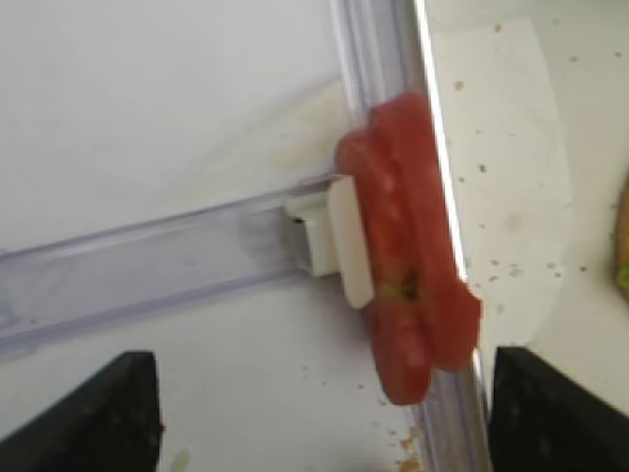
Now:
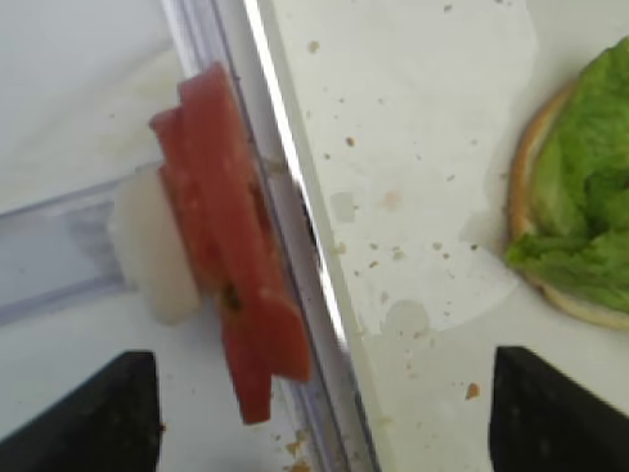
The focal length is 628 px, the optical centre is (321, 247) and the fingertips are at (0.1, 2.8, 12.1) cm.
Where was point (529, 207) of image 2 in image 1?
out of view
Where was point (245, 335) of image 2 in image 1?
[417, 321]
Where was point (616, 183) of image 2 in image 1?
out of view
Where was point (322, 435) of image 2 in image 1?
[434, 433]
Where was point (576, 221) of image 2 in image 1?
out of view
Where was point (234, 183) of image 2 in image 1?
[436, 187]
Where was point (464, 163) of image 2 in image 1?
[581, 193]
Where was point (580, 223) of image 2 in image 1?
out of view
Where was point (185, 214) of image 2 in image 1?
[381, 214]
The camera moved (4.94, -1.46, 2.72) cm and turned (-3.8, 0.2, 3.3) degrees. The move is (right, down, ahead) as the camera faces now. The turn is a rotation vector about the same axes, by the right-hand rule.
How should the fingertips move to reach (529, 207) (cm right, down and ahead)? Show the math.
Match in image 1: out of view, so can't triangulate
Depth by eye ≈ 21.6 cm
Right of the camera = (x - centre x) · depth / focal length = (529 - 321) · 21.6 / 628 = 7.2 cm
Down from the camera = (y - centre y) · depth / focal length = (207 - 247) · 21.6 / 628 = -1.4 cm
From the fingertips = (right, down, depth) - fingertips = (7.2, -1.4, 21.6) - (0.1, 2.8, 12.1) = (7.1, -4.2, 9.5) cm
Would closing now pinch that exact spot? no
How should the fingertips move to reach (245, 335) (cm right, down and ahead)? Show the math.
Match in image 1: (417, 321)
Lens distortion: small
Without the rotation = (417, 321) rotated by (3.8, -0.2, -3.3) degrees = (417, 273)
Shift in x = 417 - 245 = 172 px
Pixels from centre = 417 - 321 = 96 px
Depth = (focal length · move right - pixels from centre · move ahead) / shift = (628 · 4.94 - 96 · 2.72) / 172 = (3102.32 - 261.12) / 172 = 2841.2 / 172 = 16.5 cm
Right of the camera = (x - centre x) · depth / focal length = (245 - 321) · 16.5 / 628 = -2.0 cm
Down from the camera = (y - centre y) · depth / focal length = (335 - 247) · 16.5 / 628 = 2.3 cm
From the fingertips = (right, down, depth) - fingertips = (-2.0, 2.3, 16.5) - (0.1, 2.8, 12.1) = (-2.1, -0.5, 4.4) cm
Would closing now pinch that exact spot? no
